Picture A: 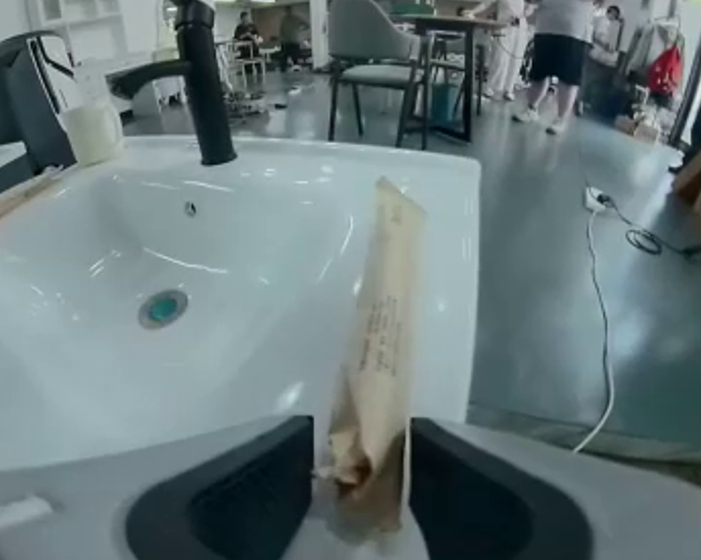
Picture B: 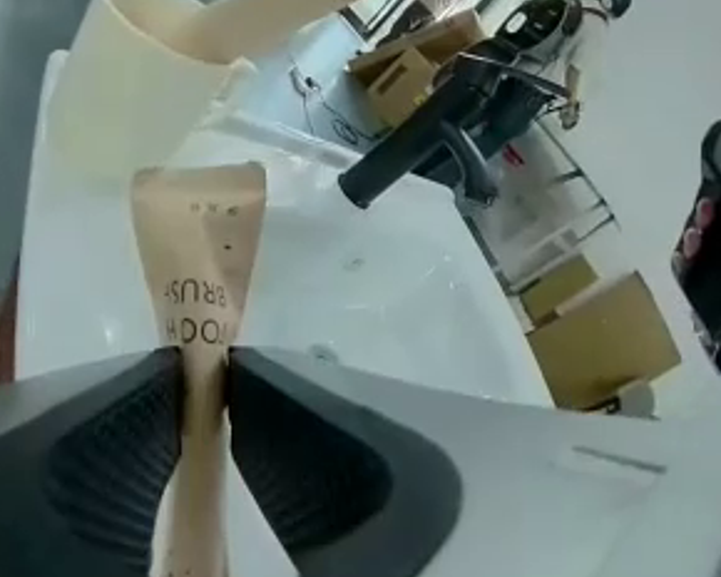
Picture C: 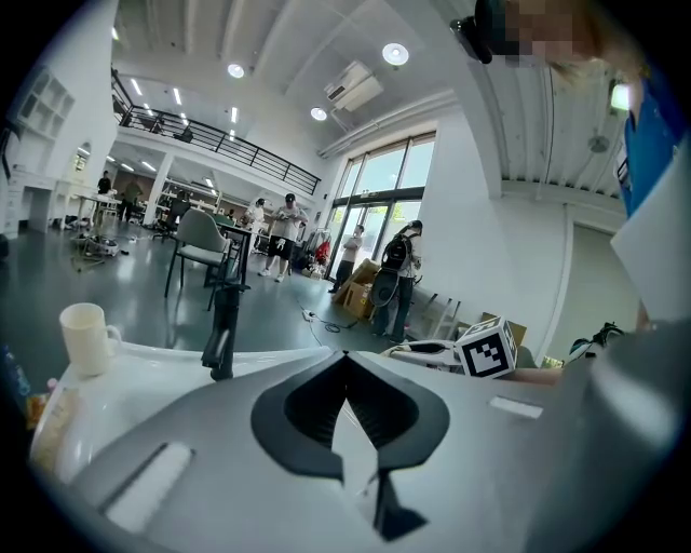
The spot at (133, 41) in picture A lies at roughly 261.5cm from the camera.
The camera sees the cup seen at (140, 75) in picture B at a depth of 12.4cm.
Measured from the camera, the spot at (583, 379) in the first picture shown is 62.4cm away.
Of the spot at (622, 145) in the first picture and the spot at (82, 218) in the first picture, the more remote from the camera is the spot at (622, 145) in the first picture.
